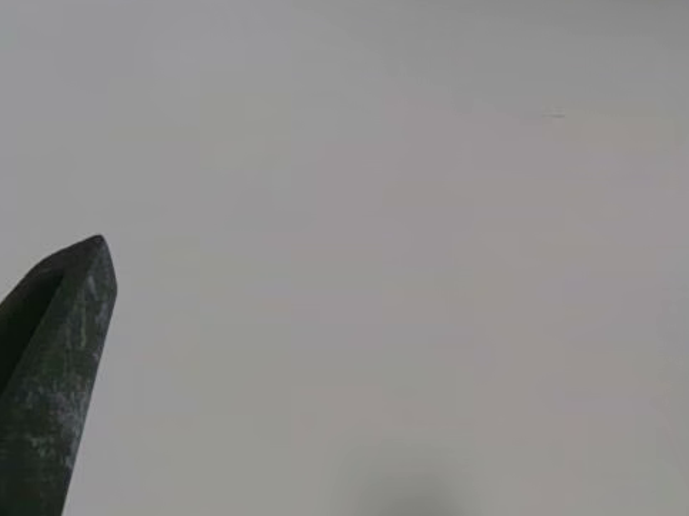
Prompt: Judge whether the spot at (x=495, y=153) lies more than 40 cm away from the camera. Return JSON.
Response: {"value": false}

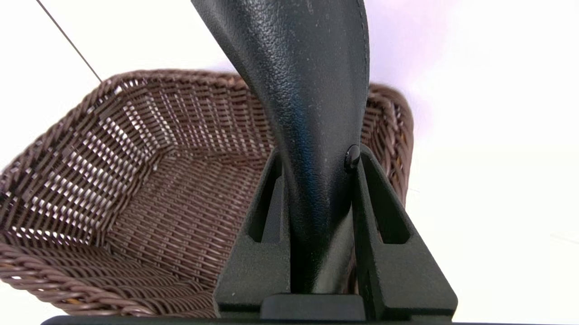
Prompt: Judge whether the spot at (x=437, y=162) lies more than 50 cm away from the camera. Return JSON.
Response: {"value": false}

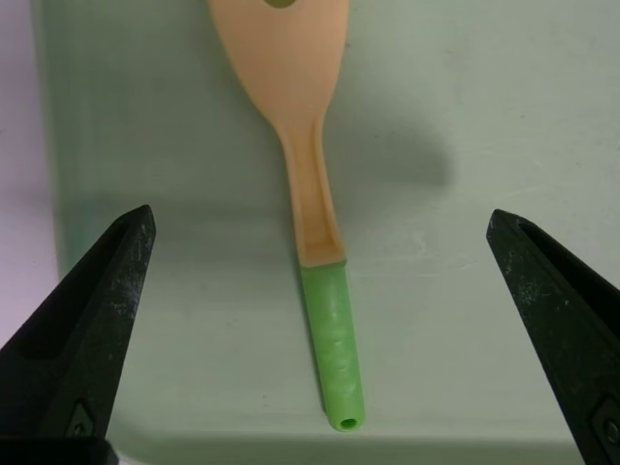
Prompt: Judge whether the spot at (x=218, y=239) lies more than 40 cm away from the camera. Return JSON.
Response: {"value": false}

